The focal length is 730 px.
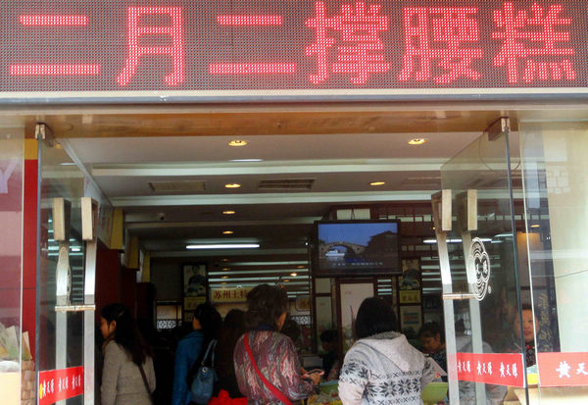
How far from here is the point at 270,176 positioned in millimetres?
6500

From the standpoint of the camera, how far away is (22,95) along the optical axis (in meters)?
2.32

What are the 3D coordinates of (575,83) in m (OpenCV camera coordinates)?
(0.95, -0.40, 2.47)

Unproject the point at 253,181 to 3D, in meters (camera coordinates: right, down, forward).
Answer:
(-0.38, -0.19, 6.73)

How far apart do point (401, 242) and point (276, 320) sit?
3.96m

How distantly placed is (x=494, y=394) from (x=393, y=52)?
1398mm

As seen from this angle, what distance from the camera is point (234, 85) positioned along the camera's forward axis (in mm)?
2361

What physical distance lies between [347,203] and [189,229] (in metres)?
2.49

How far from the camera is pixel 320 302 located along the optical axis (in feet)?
29.6

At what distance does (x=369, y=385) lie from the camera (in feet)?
10.8

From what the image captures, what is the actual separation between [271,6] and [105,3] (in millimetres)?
531

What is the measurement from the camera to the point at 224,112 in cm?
243

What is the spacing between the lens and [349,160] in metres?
6.25

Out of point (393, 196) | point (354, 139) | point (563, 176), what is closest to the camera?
point (563, 176)

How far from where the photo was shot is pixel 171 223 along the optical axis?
29.1ft

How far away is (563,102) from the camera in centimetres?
250

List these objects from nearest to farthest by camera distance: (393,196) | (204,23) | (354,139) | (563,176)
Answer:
(204,23) → (563,176) → (354,139) → (393,196)

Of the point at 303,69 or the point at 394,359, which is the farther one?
the point at 394,359

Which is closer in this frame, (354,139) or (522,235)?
(522,235)

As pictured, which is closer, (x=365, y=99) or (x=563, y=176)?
(x=365, y=99)

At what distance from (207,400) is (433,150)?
2601mm

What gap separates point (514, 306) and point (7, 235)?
186cm

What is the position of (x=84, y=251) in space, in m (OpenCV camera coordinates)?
(-0.89, 0.21, 3.11)
